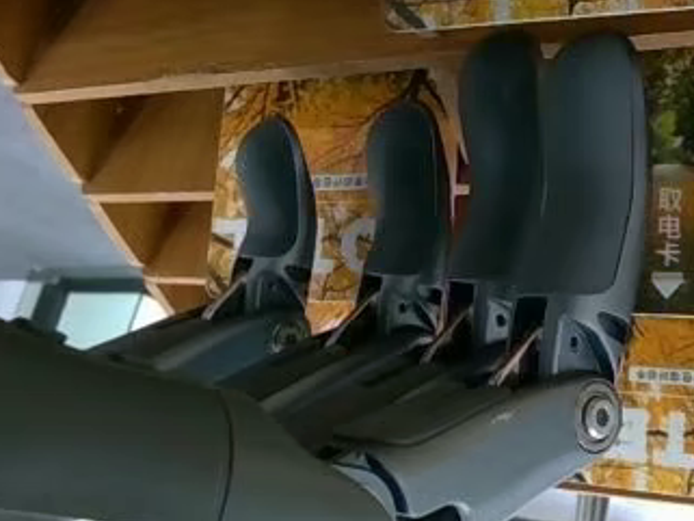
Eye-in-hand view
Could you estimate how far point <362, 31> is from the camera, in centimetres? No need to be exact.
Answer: 17 cm
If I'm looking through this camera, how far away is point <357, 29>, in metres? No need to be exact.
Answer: 0.17 m
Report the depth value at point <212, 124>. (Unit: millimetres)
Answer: 220 mm
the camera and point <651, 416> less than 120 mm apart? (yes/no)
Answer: No
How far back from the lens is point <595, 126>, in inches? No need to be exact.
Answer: 5 in
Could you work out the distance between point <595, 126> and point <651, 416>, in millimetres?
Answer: 77 mm
